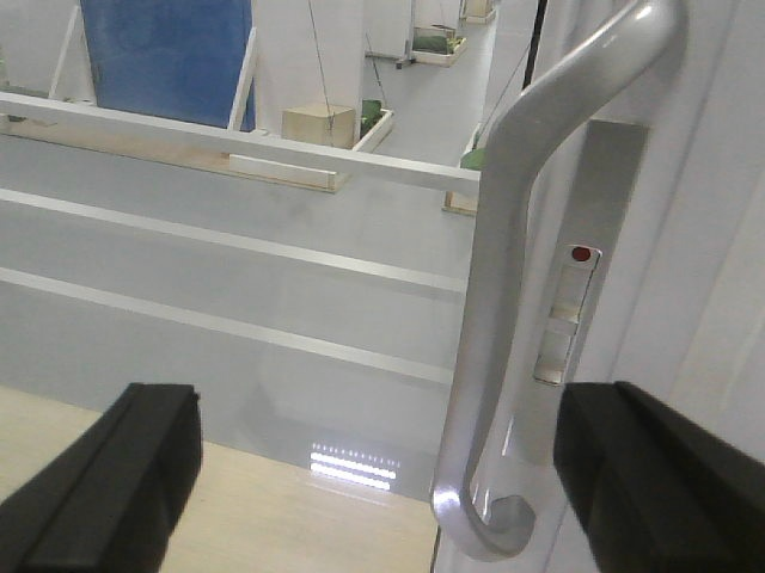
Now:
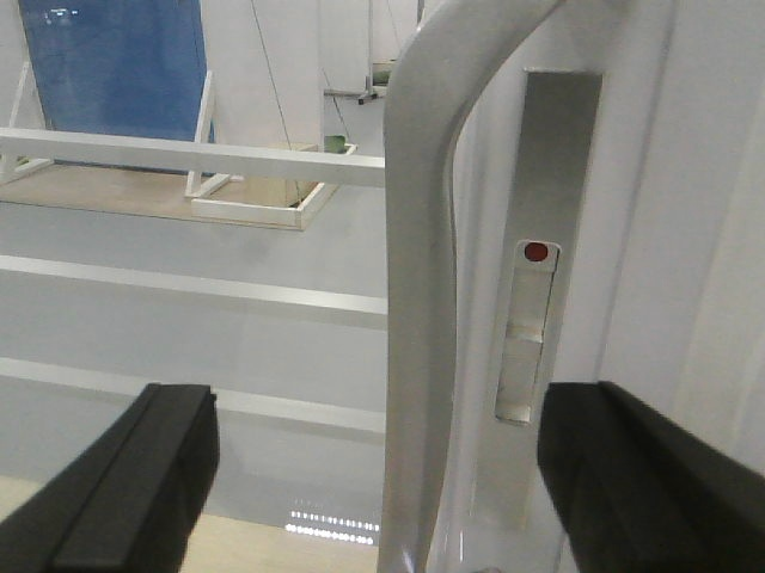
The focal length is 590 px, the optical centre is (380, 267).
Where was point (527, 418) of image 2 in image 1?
[558, 380]
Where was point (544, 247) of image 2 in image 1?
[588, 251]
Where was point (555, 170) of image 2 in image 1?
[603, 193]
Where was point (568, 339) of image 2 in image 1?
[598, 323]
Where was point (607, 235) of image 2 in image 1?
[639, 246]
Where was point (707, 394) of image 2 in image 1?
[704, 374]
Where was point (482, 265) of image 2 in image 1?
[537, 260]
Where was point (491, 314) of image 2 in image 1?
[540, 298]
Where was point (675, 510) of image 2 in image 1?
on the gripper
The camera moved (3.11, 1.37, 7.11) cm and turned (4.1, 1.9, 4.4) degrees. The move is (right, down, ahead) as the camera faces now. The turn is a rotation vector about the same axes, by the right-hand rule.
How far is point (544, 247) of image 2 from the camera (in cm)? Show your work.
In image 1: (588, 251)
Lens distortion: small
With the camera's turn undone = (588, 251) rotated by (-4.1, -1.9, -4.4) degrees = (566, 278)
Disparity in y = 278 - 247 = 31 px
Pixels from centre = 278 - 267 = 11 px
Depth = (focal length * move down - pixels from centre * move ahead) / disparity = (590 * 1.37 - 11 * 7.11) / 31 = (808.3 - 78.21) / 31 = 730.09 / 31 = 23.6 cm
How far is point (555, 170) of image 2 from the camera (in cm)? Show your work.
In image 1: (603, 193)
Lens distortion: small
With the camera's turn undone = (603, 193) rotated by (-4.1, -1.9, -4.4) degrees = (575, 220)
Disparity in y = 220 - 170 = 50 px
Pixels from centre = 220 - 267 = -47 px
Depth = (focal length * move down - pixels from centre * move ahead) / disparity = (590 * 1.37 - (-47) * 7.11) / 50 = (808.3 - (-334.17)) / 50 = 1142.47 / 50 = 22.8 cm
